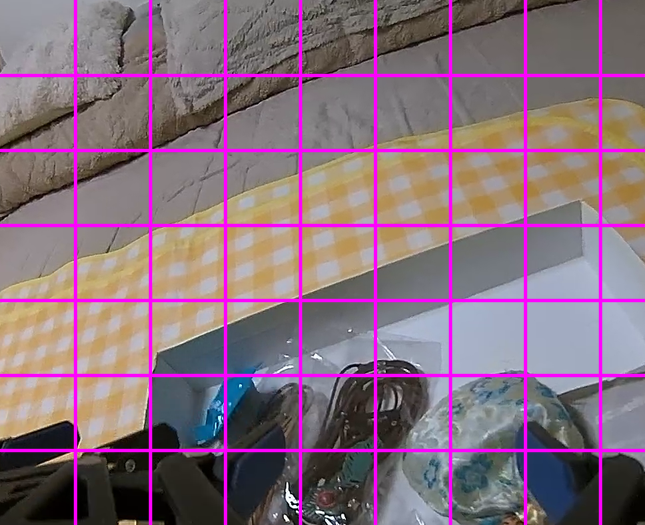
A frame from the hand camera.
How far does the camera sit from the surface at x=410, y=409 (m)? 0.276 m
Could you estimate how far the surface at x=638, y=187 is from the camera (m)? 0.343 m
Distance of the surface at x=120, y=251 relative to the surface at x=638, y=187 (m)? 0.554 m
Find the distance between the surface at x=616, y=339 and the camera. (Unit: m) 0.261 m
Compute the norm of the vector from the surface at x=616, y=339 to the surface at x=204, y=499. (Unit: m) 0.272 m
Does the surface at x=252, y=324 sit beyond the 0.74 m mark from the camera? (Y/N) N
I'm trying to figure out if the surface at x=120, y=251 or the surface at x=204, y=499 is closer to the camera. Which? the surface at x=204, y=499
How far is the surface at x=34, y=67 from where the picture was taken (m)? 0.778 m
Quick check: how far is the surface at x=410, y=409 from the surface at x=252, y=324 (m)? 0.122 m
